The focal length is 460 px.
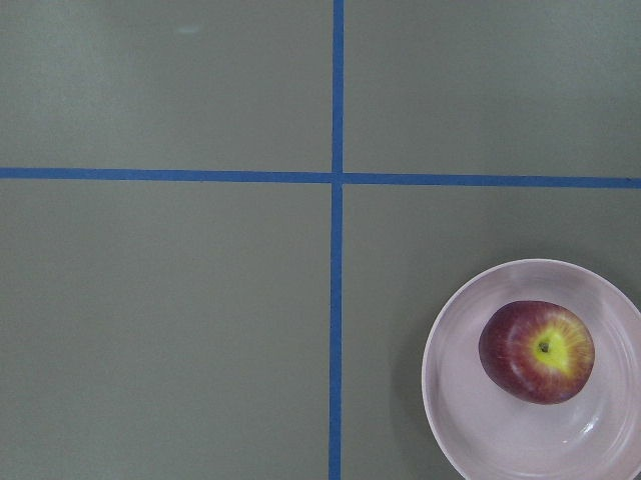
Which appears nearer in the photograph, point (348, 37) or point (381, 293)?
point (381, 293)

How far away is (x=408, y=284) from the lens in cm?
41.3

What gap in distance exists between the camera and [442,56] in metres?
0.440

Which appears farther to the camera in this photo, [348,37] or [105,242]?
[348,37]

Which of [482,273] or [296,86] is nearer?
[482,273]

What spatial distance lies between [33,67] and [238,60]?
7.61 inches

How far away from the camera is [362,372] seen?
40.3 cm

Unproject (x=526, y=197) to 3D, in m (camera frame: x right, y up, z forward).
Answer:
(0.188, 0.041, 0.424)

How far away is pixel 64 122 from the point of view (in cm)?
42.9

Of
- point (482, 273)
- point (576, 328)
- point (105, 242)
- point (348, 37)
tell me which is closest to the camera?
point (576, 328)

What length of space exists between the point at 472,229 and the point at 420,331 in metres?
0.103

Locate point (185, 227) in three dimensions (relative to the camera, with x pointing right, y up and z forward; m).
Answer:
(-0.121, 0.013, 0.417)

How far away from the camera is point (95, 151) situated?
42.6 centimetres

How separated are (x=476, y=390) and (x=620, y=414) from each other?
123 mm

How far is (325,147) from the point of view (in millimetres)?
428

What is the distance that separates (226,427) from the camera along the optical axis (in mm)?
396

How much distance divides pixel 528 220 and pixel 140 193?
0.352m

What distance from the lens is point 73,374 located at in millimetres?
400

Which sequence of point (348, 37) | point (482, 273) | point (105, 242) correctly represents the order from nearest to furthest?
point (482, 273), point (105, 242), point (348, 37)

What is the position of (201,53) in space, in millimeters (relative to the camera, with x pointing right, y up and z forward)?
(-112, 178, 438)

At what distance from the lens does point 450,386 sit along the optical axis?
15.58 inches

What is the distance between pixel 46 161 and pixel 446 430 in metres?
0.424

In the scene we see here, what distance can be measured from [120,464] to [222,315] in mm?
150
